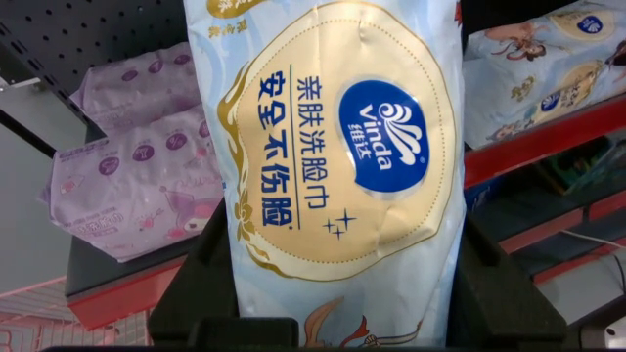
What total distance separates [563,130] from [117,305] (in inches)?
21.49

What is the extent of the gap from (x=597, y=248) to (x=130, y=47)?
4.791 feet

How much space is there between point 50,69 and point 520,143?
622 mm

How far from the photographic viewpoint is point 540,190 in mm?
768

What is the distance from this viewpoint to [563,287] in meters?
1.08

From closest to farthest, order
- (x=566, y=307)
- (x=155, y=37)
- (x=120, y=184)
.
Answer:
(x=120, y=184), (x=155, y=37), (x=566, y=307)

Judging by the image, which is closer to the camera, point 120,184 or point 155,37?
point 120,184

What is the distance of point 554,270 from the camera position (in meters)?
1.07

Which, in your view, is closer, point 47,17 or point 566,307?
point 47,17

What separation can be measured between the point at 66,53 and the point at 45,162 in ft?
1.79

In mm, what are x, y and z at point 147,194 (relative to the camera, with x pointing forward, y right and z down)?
(276, -142, 12)

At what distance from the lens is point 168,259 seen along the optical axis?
34.8 centimetres

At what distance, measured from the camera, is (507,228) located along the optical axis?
73.0 centimetres

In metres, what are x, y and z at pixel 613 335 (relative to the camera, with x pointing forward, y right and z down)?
(0.364, 0.351, 0.179)

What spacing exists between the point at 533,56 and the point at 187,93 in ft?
1.14

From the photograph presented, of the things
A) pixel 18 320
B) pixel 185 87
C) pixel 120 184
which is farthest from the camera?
pixel 18 320

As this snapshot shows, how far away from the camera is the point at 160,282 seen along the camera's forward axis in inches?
13.66

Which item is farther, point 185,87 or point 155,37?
point 155,37

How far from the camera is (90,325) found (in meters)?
0.35

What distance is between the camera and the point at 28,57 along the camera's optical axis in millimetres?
424

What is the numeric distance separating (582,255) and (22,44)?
60.30 inches

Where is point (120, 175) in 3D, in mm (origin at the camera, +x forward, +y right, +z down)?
(280, -167, -5)

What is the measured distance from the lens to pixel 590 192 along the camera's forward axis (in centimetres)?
75.1
